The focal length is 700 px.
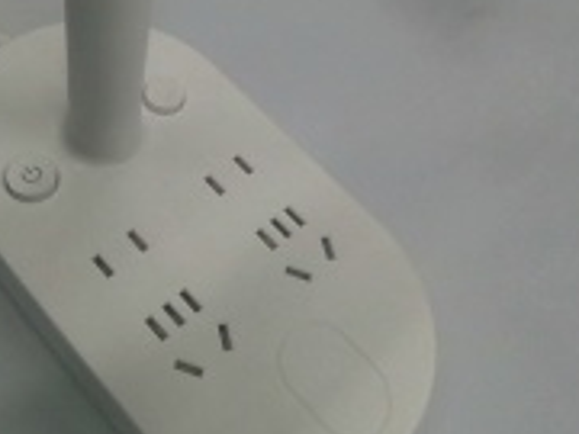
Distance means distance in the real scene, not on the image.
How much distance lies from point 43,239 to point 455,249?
6.02 inches

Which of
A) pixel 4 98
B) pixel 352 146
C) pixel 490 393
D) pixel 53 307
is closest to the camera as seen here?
pixel 53 307

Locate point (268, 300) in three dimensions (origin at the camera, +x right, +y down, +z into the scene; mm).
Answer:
(-7, 24, 208)

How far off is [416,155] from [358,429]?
5.01 inches

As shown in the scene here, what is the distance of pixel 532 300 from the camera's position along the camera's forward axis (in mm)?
271

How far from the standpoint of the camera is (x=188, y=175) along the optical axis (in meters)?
0.220

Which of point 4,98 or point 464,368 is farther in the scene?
point 464,368

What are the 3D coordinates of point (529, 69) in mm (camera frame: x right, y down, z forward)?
(109, -69, 326)

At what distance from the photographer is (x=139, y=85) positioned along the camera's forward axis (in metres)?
0.193

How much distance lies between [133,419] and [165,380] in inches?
0.51

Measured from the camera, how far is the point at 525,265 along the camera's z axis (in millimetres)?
277

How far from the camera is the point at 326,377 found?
20.2 cm

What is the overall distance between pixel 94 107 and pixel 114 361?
7.0 centimetres

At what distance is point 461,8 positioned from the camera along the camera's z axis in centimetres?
33.5

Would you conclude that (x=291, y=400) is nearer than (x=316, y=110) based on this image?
Yes

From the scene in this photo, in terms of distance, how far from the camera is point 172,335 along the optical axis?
19.6 centimetres

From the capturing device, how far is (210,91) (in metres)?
0.237

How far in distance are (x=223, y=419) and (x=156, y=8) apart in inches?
7.10

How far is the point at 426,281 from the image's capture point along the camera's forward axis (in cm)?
26.4

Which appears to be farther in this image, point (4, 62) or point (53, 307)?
point (4, 62)

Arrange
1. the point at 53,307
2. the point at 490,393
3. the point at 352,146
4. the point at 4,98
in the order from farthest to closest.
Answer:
1. the point at 352,146
2. the point at 490,393
3. the point at 4,98
4. the point at 53,307

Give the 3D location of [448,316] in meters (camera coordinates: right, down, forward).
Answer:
(0.056, 0.035, 0.259)

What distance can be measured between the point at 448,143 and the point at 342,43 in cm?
6.4
